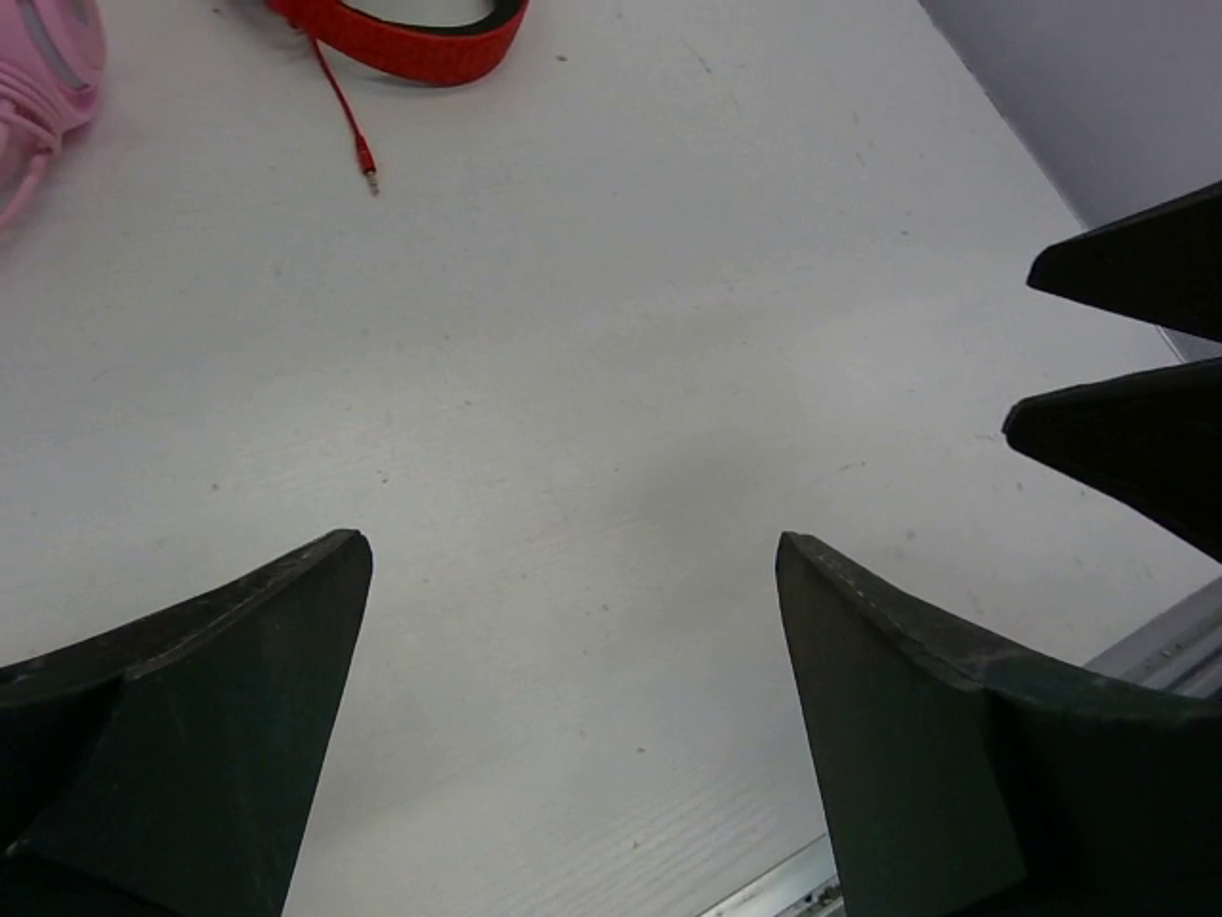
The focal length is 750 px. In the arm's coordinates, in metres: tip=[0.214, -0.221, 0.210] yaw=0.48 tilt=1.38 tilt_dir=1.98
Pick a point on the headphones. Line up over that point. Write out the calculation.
Headphones: at (52, 42)
Going straight down, the gripper lands at: (433, 708)
Offset right in the image ≈ -0.197 m
Offset up in the image ≈ 0.249 m
Image right, in the arm's axes = (cos(yaw), sin(yaw)) = (cos(0.48), sin(0.48)) = (0.887, 0.462)
Image up, in the arm's axes = (-sin(yaw), cos(yaw)) = (-0.462, 0.887)
Move = offset right · image right + offset up · image up = -0.197 · (0.887, 0.462) + 0.249 · (-0.462, 0.887) = (-0.290, 0.130) m
Target = tip + move = (0.214, -0.221) + (-0.290, 0.130) = (-0.076, -0.091) m
Distance to move = √((-0.290)² + 0.130²) = 0.318 m
Lined up before the move (within 0.02 m)? 0.318 ≥ 0.02, so no
